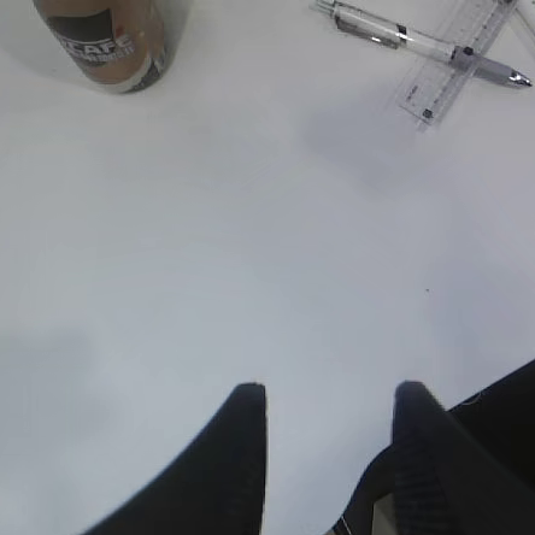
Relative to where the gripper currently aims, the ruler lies 6.8 centimetres right and 3.9 centimetres up.
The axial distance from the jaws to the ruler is 30.1 centimetres.
